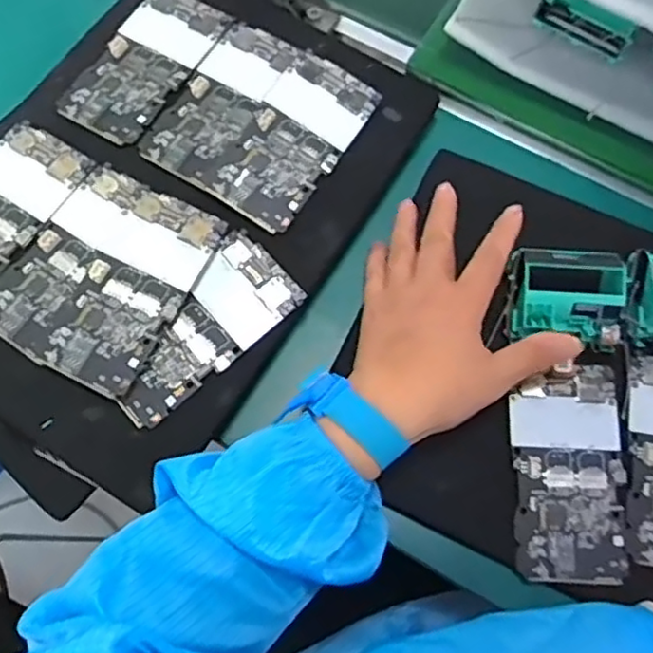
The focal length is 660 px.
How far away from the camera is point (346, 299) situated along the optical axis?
46.5 cm

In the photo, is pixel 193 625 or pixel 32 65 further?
pixel 32 65

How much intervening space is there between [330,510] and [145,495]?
118mm

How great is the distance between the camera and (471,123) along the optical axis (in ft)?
1.659

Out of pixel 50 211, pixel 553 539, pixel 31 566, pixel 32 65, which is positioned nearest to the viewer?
pixel 553 539

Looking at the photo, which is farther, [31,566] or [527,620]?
[31,566]

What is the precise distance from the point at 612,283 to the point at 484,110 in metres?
0.175

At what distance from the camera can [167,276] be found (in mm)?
415

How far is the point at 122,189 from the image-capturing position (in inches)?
17.26

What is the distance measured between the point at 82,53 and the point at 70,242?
152 millimetres

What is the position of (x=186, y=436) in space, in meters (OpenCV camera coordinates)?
(-0.085, 0.067, 0.399)

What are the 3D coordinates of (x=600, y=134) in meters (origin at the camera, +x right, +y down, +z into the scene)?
(0.201, -0.141, 0.483)

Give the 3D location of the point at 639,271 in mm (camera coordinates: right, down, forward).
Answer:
(206, -36, 432)

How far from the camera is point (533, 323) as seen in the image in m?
0.410

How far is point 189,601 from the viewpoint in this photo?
333mm

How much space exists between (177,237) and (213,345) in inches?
2.92

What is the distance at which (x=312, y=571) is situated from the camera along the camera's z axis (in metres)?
0.338

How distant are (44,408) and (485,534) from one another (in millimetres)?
278

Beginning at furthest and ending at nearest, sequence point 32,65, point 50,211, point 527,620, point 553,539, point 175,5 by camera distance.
point 32,65 > point 175,5 > point 50,211 > point 553,539 > point 527,620

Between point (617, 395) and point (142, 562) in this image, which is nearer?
point (142, 562)

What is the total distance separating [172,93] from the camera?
1.524 feet

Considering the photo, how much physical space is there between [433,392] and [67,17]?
45.8 cm

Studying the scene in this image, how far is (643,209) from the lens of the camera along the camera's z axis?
1.602 ft
